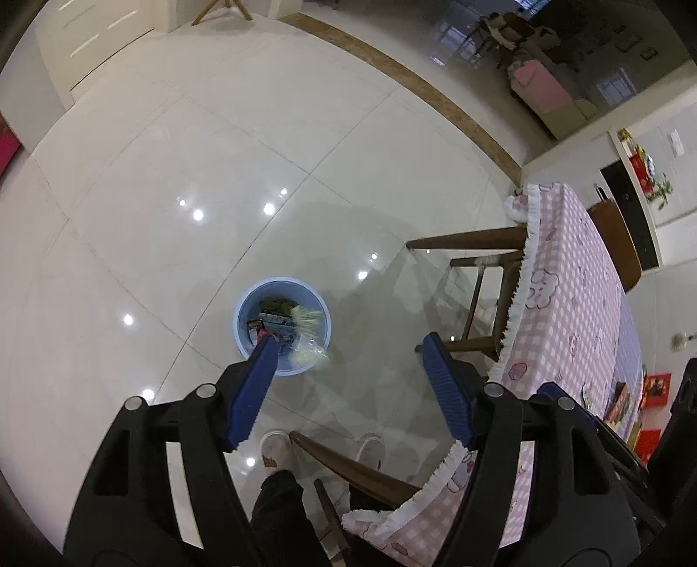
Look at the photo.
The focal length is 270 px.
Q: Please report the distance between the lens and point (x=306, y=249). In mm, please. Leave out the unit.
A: 951
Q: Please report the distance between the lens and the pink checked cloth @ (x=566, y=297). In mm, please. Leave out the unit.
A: 341
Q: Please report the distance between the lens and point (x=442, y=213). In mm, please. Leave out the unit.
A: 1216
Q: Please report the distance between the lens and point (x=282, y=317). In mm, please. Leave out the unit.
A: 801
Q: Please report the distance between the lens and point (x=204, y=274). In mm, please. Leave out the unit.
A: 807
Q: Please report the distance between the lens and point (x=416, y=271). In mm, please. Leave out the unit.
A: 1087
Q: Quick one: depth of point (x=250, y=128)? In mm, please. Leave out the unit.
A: 982
